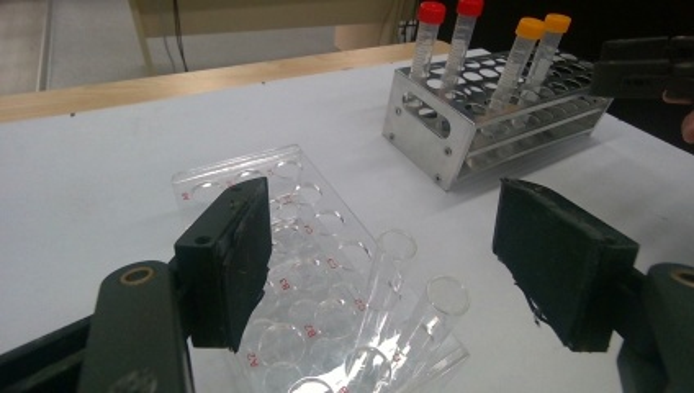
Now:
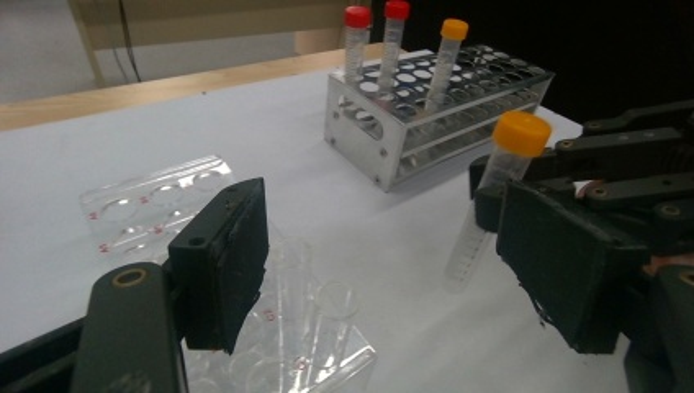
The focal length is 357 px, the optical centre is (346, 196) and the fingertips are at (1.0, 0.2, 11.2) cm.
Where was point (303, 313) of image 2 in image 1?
[388, 305]
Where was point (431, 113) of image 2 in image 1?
[500, 114]
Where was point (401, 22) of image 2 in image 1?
[473, 19]
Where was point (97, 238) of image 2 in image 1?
[185, 217]
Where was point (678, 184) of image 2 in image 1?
out of view
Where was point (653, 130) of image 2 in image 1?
out of view
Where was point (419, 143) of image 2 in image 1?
[484, 144]
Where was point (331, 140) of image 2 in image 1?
[390, 135]
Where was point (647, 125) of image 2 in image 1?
out of view
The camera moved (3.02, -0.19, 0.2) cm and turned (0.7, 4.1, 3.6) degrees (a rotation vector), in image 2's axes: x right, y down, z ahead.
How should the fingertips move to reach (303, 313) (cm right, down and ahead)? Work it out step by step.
Same point in image 1: (388, 305)
Lens distortion: small
Corrected for the turn = (388, 305) rotated by (-0.7, -4.1, -3.6) degrees = (369, 307)
Disparity in x = 369 − 303 = 66 px
Pixels from centre = 369 − 346 = 23 px
Depth = (focal length × move right − pixels from centre × move ahead) / disparity = (357 × 3.02 − 23 × 0.2) / 66 = (1078.14 − 4.6) / 66 = 1073.54 / 66 = 16.3 cm
Right of the camera = (x − centre x) × depth / focal length = (303 − 346) × 16.3 / 357 = -2.0 cm
Down from the camera = (y − centre y) × depth / focal length = (313 − 196) × 16.3 / 357 = 5.3 cm
Offset = (right, down, depth) − fingertips = (-2.0, 5.3, 16.3) − (1.0, 0.2, 11.2) = (-3.0, 5.1, 5.1) cm
Between the fingers? no
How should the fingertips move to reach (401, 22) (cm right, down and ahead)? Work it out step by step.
Same point in image 1: (473, 19)
Lens distortion: small
Corrected for the turn = (473, 19) rotated by (-0.7, -4.1, -3.6) degrees = (433, 21)
Disparity in x = 433 − 401 = 32 px
Pixels from centre = 433 − 346 = 87 px
Depth = (focal length × move right − pixels from centre × move ahead) / disparity = (357 × 3.02 − 87 × 0.2) / 32 = (1078.14 − 17.4) / 32 = 1060.74 / 32 = 33.1 cm
Right of the camera ≈ 5.1 cm
Down from the camera ≈ -16.3 cm
Offset = (right, down, depth) − fingertips = (5.1, -16.3, 33.1) − (1.0, 0.2, 11.2) = (4.1, -16.5, 21.9) cm
Between the fingers? no
